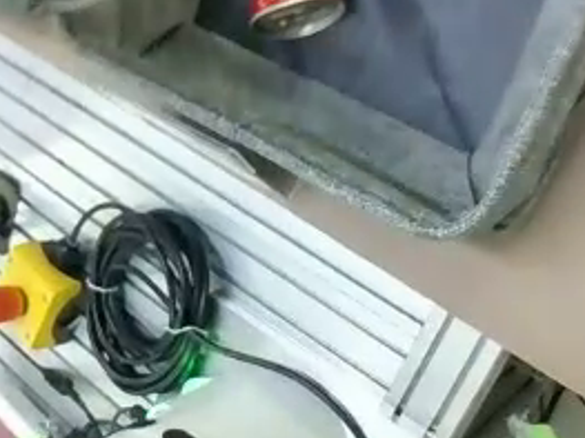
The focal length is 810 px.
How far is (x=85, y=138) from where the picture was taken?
2.476 ft

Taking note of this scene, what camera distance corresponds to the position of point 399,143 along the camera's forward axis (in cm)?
42.8

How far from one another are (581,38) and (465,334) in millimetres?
304

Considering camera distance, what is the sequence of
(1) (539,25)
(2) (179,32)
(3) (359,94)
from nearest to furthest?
(1) (539,25) < (3) (359,94) < (2) (179,32)

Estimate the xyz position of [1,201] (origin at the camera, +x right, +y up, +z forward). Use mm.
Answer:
(-309, 20, 820)

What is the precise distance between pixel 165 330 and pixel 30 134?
0.263 m

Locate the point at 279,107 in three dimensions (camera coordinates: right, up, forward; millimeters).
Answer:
(-8, 64, 461)

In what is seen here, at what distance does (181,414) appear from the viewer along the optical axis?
557mm

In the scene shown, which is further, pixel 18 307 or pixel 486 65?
pixel 18 307

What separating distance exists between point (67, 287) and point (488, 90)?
0.466m

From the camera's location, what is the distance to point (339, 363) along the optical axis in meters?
0.622

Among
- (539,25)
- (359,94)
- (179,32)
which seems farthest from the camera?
(179,32)

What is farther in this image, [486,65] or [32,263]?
[32,263]

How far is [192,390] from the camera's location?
2.038ft

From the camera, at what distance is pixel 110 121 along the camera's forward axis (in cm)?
73.5

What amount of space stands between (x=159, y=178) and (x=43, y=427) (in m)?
0.285

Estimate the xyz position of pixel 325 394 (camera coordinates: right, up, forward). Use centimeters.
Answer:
(2.6, -13.5, 61.4)

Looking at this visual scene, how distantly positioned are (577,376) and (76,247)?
0.510 m

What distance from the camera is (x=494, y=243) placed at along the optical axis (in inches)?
16.28

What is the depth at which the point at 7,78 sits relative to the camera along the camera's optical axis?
0.810 metres

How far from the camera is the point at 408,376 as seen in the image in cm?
59.4

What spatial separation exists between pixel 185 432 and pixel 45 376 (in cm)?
33.8
